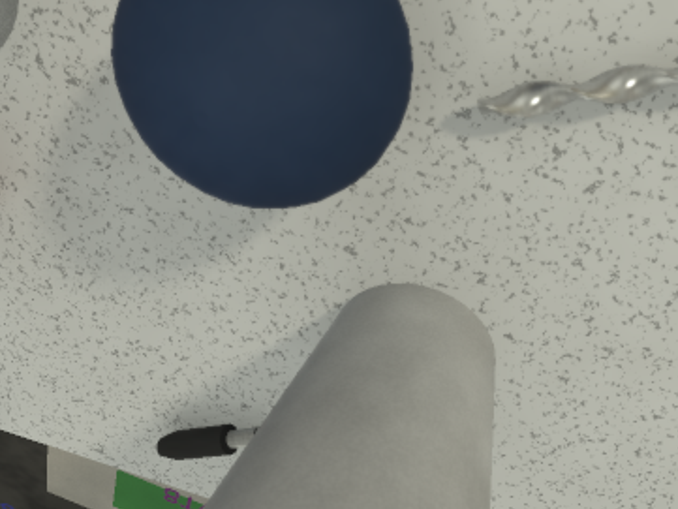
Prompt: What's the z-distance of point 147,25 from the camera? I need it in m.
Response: 0.114 metres

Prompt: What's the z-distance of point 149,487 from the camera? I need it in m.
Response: 0.290 metres

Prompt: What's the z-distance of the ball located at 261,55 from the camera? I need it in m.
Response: 0.109 metres

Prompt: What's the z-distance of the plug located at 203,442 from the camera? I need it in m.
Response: 0.245 metres

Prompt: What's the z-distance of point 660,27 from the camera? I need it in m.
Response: 0.134 metres

